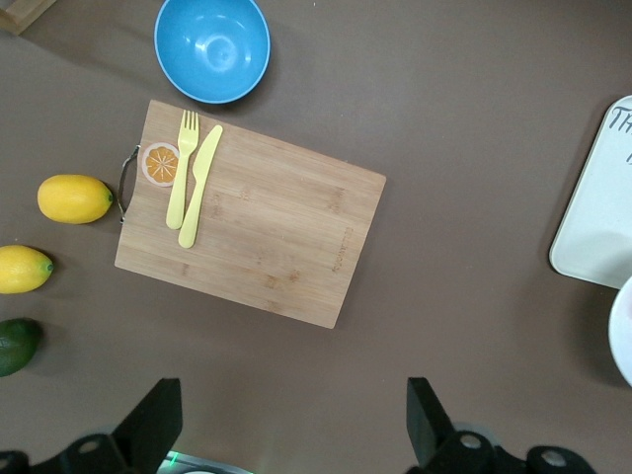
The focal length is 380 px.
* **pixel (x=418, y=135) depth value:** 52.5 cm
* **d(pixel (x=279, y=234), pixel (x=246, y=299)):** 10.8 cm
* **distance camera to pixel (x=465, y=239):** 55.8 cm
